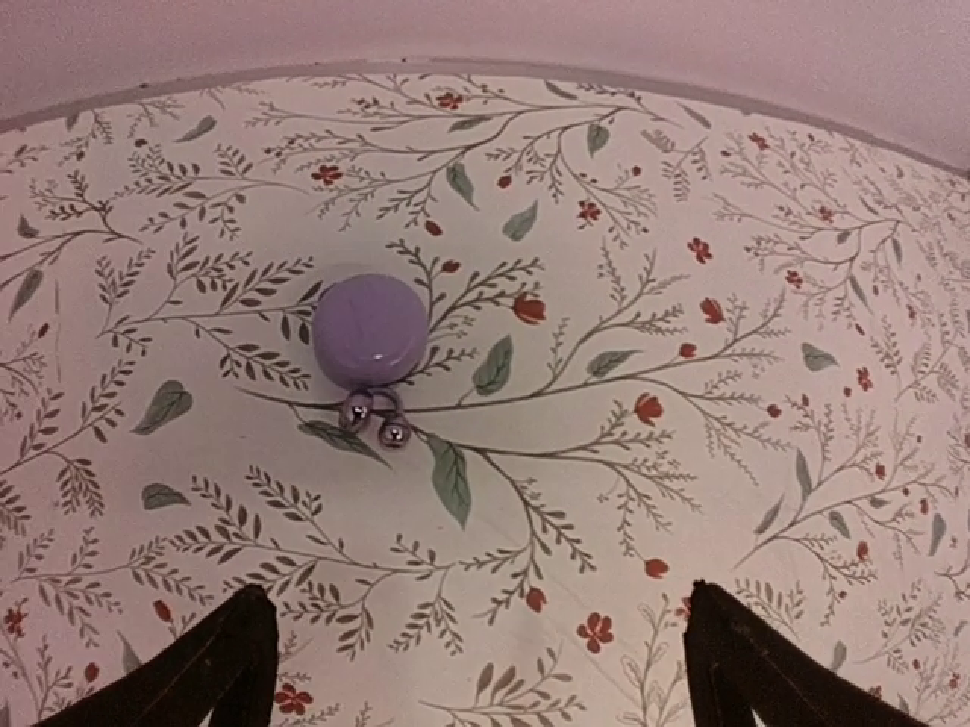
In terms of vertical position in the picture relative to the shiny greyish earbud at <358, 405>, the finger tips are further down.
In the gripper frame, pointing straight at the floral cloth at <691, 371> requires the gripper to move down.
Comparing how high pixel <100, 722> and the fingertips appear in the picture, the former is lower.
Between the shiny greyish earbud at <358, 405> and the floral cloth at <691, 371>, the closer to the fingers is the shiny greyish earbud.
